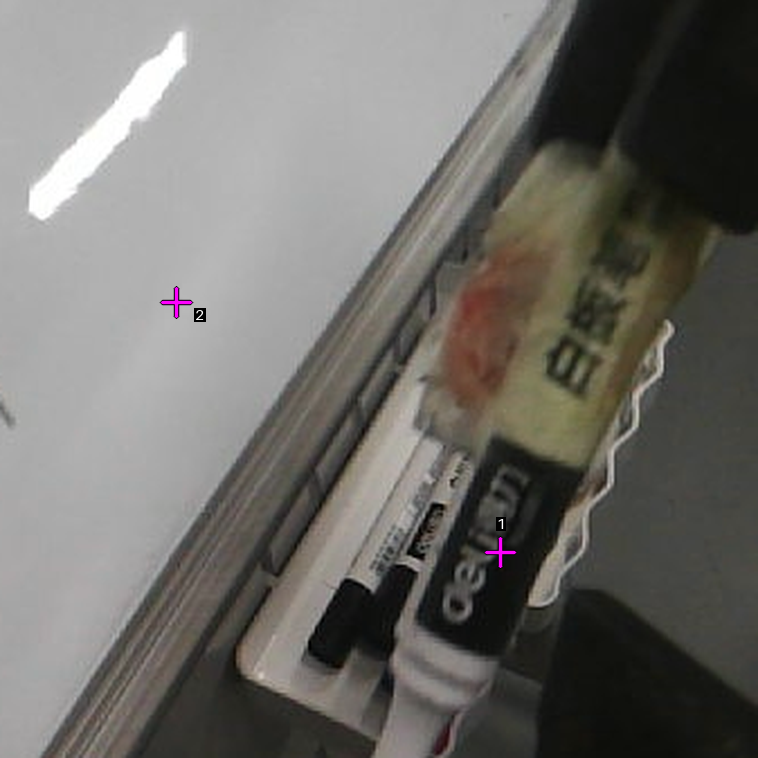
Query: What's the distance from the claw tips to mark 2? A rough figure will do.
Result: 7 in from the fingertips.
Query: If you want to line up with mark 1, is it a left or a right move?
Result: Right.
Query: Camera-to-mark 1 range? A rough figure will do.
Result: I'd say 6 in.
